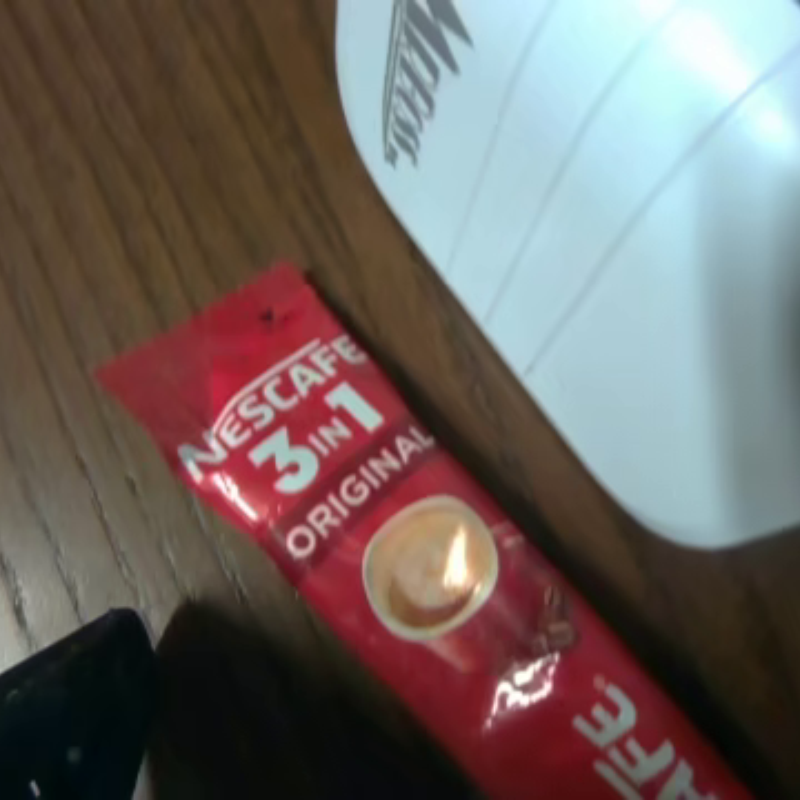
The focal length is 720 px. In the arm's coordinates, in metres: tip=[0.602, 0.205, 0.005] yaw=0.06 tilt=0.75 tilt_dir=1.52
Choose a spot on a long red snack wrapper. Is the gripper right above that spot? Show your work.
Long red snack wrapper: at (267, 407)
Where the gripper would land: (486, 660)
Error right in the image ≈ -0.033 m
Error up in the image ≈ 0.035 m
Image right, in the arm's axes = (cos(yaw), sin(yaw)) = (cos(0.06), sin(0.06)) = (0.998, 0.060)
Image up, in the arm's axes = (-sin(yaw), cos(yaw)) = (-0.060, 0.998)
Move = error right × image right + error up × image up = -0.033 × (0.998, 0.060) + 0.035 × (-0.060, 0.998) = (-0.035, 0.033) m
Target = tip + move = (0.602, 0.205) + (-0.035, 0.033) = (0.567, 0.238) m
Length of the move = √((-0.035)² + 0.033²) = 0.048 m
Lined up (within 0.02 m)? 0.048 ≥ 0.02, so no
